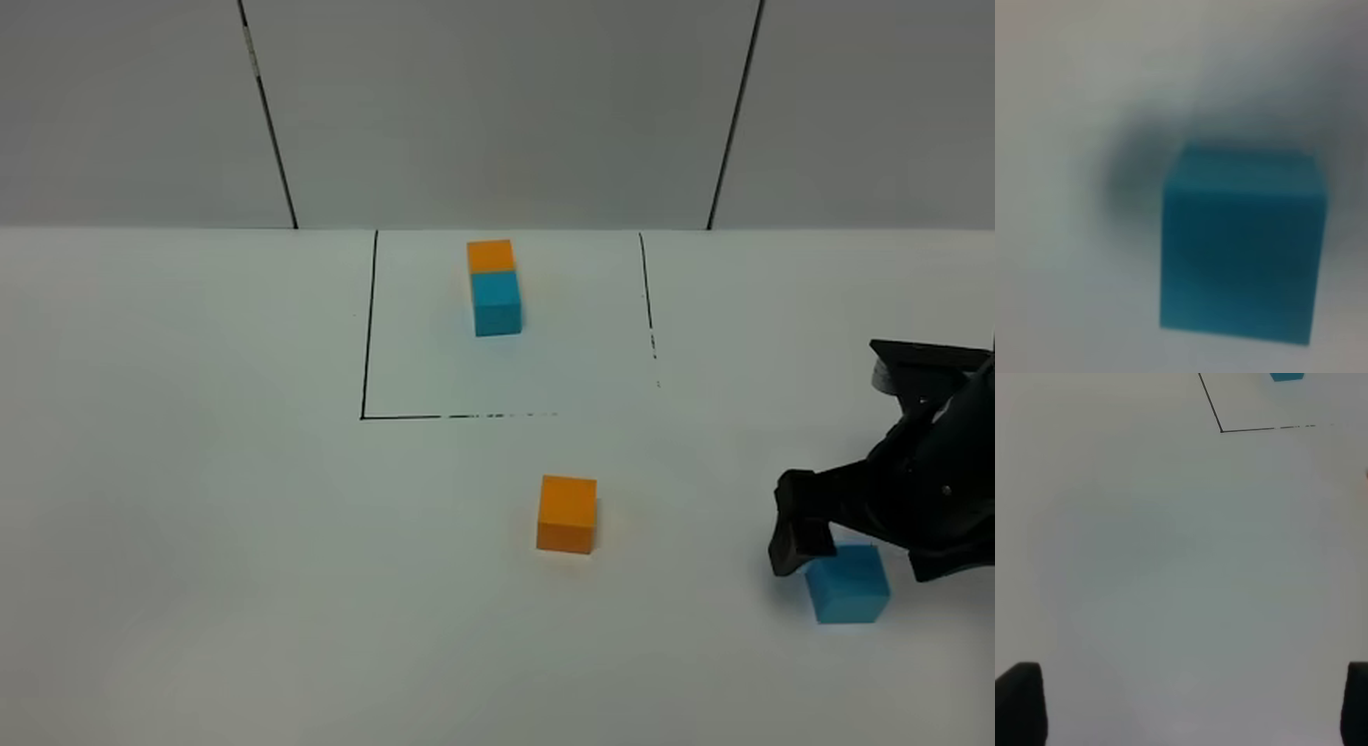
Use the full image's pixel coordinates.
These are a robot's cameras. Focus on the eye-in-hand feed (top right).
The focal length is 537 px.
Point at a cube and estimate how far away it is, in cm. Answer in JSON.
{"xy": [1241, 243], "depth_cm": 13.4}
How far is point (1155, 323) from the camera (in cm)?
18.6
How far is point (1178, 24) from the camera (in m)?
0.159
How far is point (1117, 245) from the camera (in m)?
0.182
